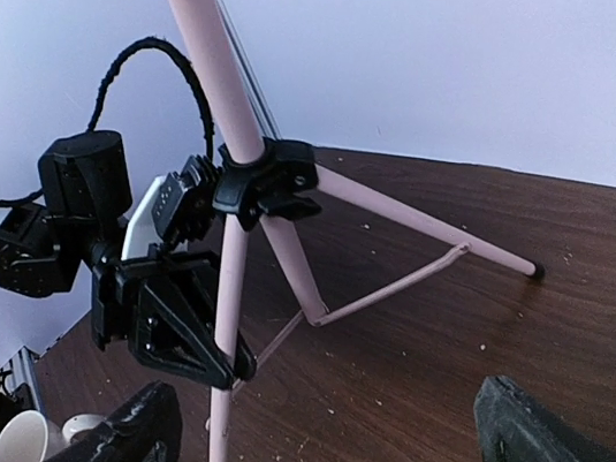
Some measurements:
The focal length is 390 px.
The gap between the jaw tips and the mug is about 381 mm.
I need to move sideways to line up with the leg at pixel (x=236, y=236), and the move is 49 mm left.
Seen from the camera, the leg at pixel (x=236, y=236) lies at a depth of 215 mm.
